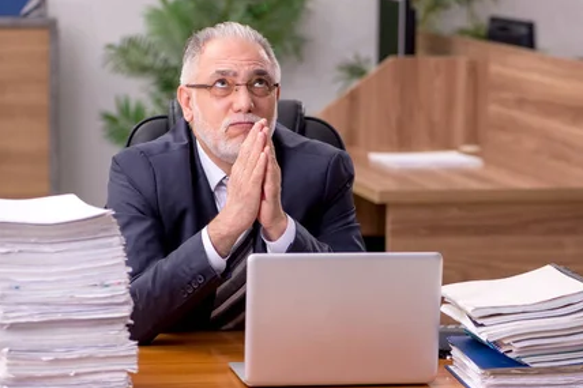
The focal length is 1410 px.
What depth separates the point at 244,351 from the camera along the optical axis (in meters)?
2.47

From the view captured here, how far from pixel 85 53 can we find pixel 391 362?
197 inches

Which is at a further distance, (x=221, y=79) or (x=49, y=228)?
(x=221, y=79)

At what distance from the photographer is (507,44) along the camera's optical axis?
5.84m

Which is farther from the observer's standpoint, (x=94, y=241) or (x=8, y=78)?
(x=8, y=78)

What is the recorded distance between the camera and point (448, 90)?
5513 mm

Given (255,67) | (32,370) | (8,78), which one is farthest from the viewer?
(8,78)

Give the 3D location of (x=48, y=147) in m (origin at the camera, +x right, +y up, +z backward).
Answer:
(-1.08, 0.21, -6.30)

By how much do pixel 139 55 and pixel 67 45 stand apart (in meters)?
0.51

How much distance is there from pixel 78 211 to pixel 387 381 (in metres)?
0.57

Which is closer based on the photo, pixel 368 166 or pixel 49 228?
pixel 49 228

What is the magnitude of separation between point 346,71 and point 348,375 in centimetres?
493

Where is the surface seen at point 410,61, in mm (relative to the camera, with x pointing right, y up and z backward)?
(462, 512, -5457)

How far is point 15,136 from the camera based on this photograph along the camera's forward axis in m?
6.28

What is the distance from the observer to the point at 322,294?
220 cm

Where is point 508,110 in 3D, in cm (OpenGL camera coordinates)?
(80, 31, -521)

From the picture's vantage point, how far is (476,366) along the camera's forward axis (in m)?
2.27

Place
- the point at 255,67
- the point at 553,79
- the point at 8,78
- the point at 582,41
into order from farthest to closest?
the point at 582,41, the point at 8,78, the point at 553,79, the point at 255,67

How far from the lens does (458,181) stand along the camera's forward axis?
15.3 feet

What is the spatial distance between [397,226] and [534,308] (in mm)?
2205

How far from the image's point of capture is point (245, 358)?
88.3 inches

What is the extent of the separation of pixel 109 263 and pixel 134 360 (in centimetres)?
15

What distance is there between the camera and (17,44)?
6.22 metres
